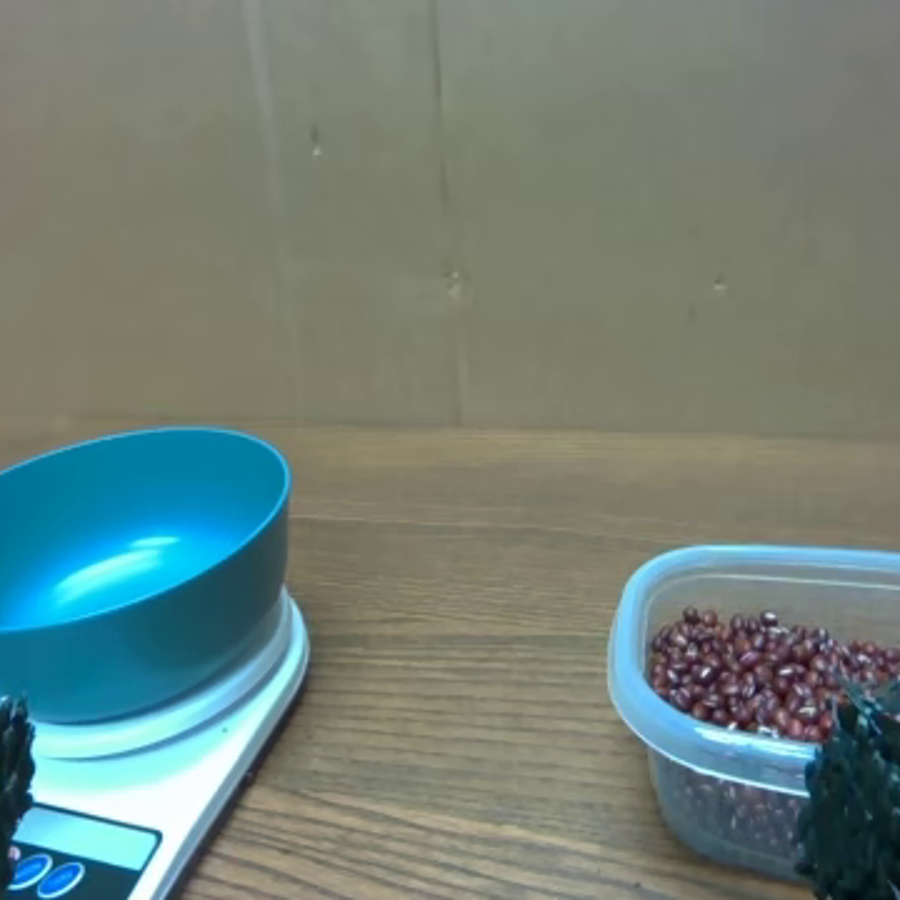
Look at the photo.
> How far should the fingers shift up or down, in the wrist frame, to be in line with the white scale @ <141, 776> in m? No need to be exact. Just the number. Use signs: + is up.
-0.18
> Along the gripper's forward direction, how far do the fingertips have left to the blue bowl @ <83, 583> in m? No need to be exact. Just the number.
0.27
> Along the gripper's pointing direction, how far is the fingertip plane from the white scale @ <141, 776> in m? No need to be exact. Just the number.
0.16
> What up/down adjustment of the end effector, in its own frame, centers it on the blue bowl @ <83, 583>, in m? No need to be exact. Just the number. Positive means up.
-0.16
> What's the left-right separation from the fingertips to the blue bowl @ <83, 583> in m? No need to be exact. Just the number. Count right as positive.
-0.18
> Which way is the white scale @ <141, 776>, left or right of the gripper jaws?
left
